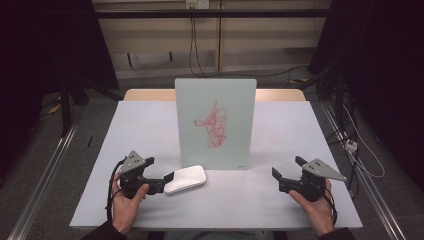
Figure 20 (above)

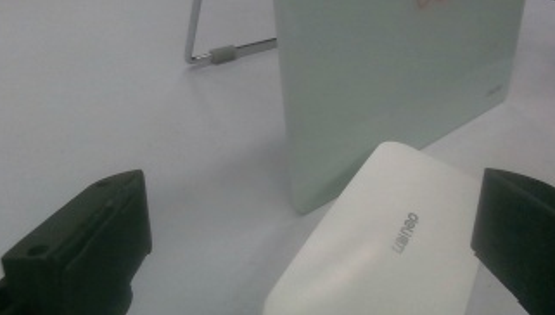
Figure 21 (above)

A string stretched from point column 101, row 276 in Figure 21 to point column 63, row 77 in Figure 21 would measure 22.3 centimeters.
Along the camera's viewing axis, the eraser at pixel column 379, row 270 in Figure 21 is 14.6 centimeters out.
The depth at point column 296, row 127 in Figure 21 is 16.8 centimeters.
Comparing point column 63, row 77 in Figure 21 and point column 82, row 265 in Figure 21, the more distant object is point column 63, row 77 in Figure 21.
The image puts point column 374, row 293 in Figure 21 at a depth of 13.9 centimeters.
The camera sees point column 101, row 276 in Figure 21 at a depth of 6.7 centimeters.
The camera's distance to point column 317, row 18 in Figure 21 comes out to 15.5 centimeters.
